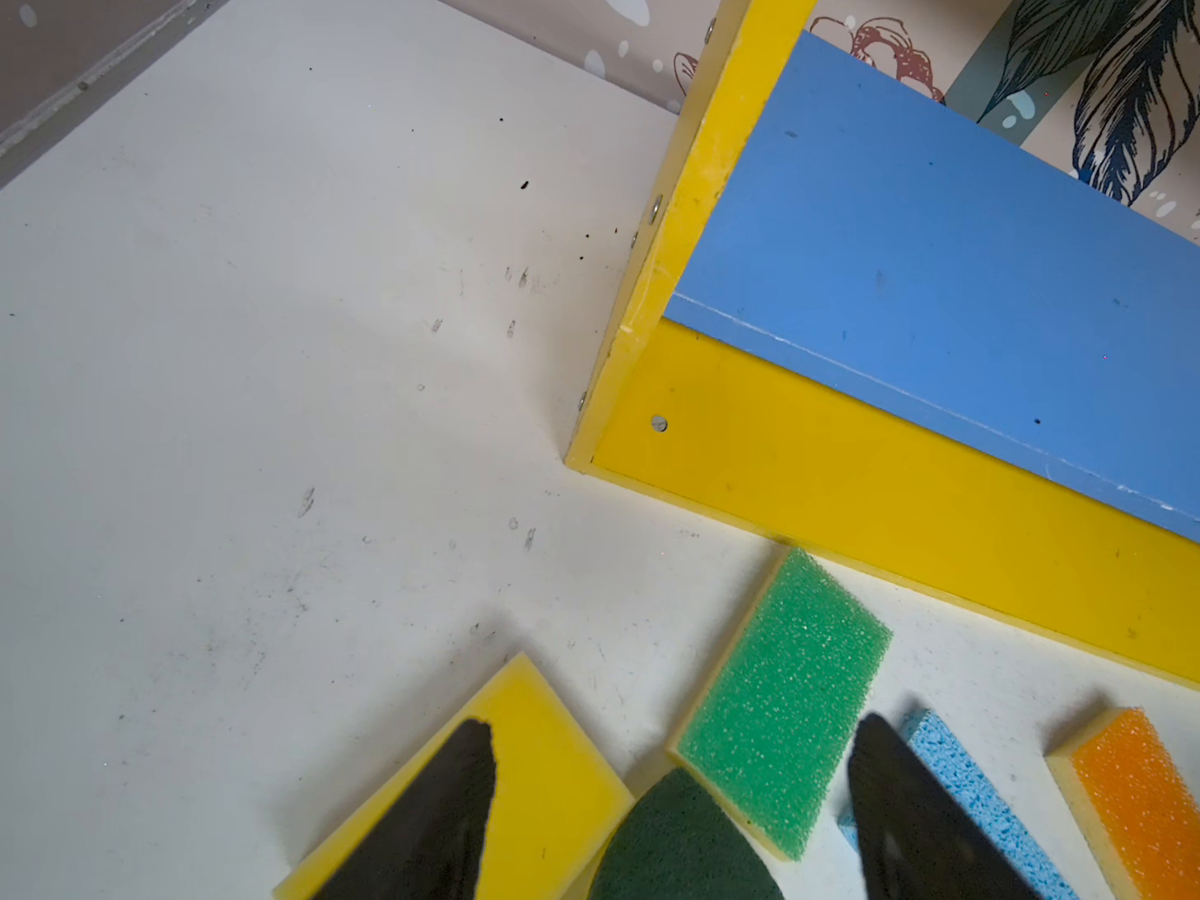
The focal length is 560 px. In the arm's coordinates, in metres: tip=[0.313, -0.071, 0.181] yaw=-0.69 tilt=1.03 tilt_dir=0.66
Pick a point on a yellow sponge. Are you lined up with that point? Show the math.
Yellow sponge: at (559, 807)
Going straight down, the gripper lands at: (538, 758)
Offset right in the image ≈ 0.009 m
Offset up in the image ≈ -0.014 m
Image right, in the arm's axes = (cos(yaw), sin(yaw)) = (cos(-0.69), sin(-0.69)) = (0.771, -0.637)
Image up, in the arm's axes = (-sin(yaw), cos(yaw)) = (0.637, 0.771)
Move = offset right · image right + offset up · image up = 0.009 · (0.771, -0.637) + (-0.014) · (0.637, 0.771) = (-0.002, -0.017) m
Target = tip + move = (0.313, -0.071) + (-0.002, -0.017) = (0.311, -0.088) m
Length of the move = √((-0.002)² + (-0.017)²) = 0.017 m
Lined up (within 0.02 m)? 0.017 < 0.02, so yes
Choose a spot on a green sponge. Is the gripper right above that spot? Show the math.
Green sponge: at (680, 872)
Going straight down, the gripper lands at: (538, 758)
Offset right in the image ≈ 0.059 m
Offset up in the image ≈ -0.037 m
Image right, in the arm's axes = (cos(yaw), sin(yaw)) = (cos(-0.69), sin(-0.69)) = (0.771, -0.637)
Image up, in the arm's axes = (-sin(yaw), cos(yaw)) = (0.637, 0.771)
Move = offset right · image right + offset up · image up = 0.059 · (0.771, -0.637) + (-0.037) · (0.637, 0.771) = (0.022, -0.066) m
Target = tip + move = (0.313, -0.071) + (0.022, -0.066) = (0.335, -0.137) m
Length of the move = √(0.022² + (-0.066)²) = 0.070 m
Lined up (within 0.02 m)? 0.070 ≥ 0.02, so no
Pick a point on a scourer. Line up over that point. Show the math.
Scourer: at (768, 728)
Going straight down, the gripper lands at: (538, 758)
Offset right in the image ≈ 0.103 m
Offset up in the image ≈ 0.010 m
Image right, in the arm's axes = (cos(yaw), sin(yaw)) = (cos(-0.69), sin(-0.69)) = (0.771, -0.637)
Image up, in the arm's axes = (-sin(yaw), cos(yaw)) = (0.637, 0.771)
Move = offset right · image right + offset up · image up = 0.103 · (0.771, -0.637) + 0.010 · (0.637, 0.771) = (0.086, -0.058) m
Target = tip + move = (0.313, -0.071) + (0.086, -0.058) = (0.399, -0.129) m
Length of the move = √(0.086² + (-0.058)²) = 0.104 m
Lined up to begin with (within 0.02 m)? 0.104 ≥ 0.02, so no
